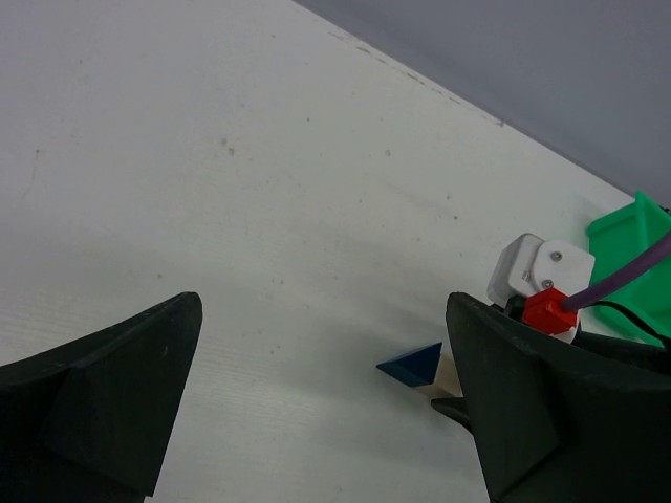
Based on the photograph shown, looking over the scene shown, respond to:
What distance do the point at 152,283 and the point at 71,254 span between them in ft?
0.180

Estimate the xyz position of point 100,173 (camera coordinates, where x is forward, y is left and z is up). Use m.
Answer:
(0.304, 0.181, 0.061)

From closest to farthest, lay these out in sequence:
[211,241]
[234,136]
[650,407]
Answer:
[650,407] → [211,241] → [234,136]

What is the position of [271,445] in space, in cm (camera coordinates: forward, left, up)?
(29.0, 5.1, -13.7)

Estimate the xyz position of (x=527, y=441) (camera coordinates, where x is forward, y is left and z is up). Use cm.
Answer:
(9.0, -4.1, -4.1)

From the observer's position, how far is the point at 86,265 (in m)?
0.277

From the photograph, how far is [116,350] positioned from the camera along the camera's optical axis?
93 mm

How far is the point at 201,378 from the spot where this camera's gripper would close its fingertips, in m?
0.175

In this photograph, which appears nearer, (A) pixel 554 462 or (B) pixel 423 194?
(A) pixel 554 462

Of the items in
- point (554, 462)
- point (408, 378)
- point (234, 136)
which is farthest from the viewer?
point (234, 136)

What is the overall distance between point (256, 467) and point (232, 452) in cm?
2.0

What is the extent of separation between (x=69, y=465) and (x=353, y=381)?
10.88 inches

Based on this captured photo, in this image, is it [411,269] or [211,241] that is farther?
[411,269]

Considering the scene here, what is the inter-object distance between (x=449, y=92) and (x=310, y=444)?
48.1 centimetres

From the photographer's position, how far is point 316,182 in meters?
0.397

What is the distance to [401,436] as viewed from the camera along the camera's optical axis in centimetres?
34.1

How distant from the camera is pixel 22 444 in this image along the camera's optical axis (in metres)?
0.066

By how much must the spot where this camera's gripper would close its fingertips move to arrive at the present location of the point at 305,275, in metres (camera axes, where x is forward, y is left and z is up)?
(0.205, 0.023, 0.007)

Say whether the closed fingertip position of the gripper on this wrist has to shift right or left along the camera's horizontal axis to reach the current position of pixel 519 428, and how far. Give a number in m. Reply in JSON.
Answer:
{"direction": "right", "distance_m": 0.049}

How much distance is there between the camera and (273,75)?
0.422m

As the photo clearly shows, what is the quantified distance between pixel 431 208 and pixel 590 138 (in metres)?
0.361

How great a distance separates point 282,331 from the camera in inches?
12.79

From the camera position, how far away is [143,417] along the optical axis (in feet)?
0.346

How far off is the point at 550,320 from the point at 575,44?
1.462 feet

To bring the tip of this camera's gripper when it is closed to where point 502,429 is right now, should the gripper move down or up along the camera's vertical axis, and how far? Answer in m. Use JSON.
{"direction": "down", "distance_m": 0.020}

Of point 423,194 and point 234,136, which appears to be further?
point 423,194

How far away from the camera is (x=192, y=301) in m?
0.142
